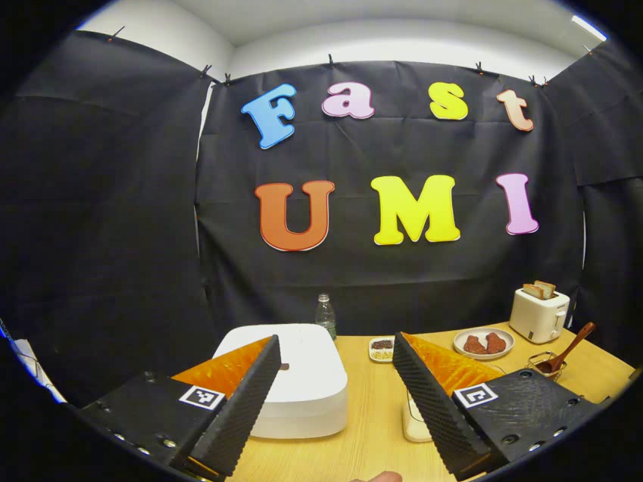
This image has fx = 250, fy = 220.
Which one is more in the foreground, the spot at pixel x=304, y=125 or the bottle at x=325, y=317? Answer in a sentence. The bottle at x=325, y=317 is nearer.
Estimate depth: the rice cooker at x=300, y=380. Tell me briefly. 29.1 cm, roughly.
How far back from the lens is the spot at pixel x=289, y=243? Tell me briefly. Approximately 89.0 cm.
Tell me: the spot at pixel x=417, y=399 or the spot at pixel x=404, y=154, which is nearer the camera? Tell me briefly. Going with the spot at pixel x=417, y=399.
Report the point-to-point distance between the bottle at x=325, y=317 and the spot at pixel x=174, y=264. Tell me briefly. Looks like 60.1 cm.
From where this photo was taken, how far away is the spot at pixel x=174, y=264? Tell me briefly. 79.5 cm from the camera.
When you look at this photo, can you tell me which of the two, the spot at pixel x=251, y=219 or the spot at pixel x=261, y=393, is positioned farther away from the camera that took it? Answer in a sentence. I think the spot at pixel x=251, y=219.
I want to know how far the spot at pixel x=404, y=154 is from the rice cooker at x=300, y=380. Answer in a sentence. My estimate is 87.2 cm.
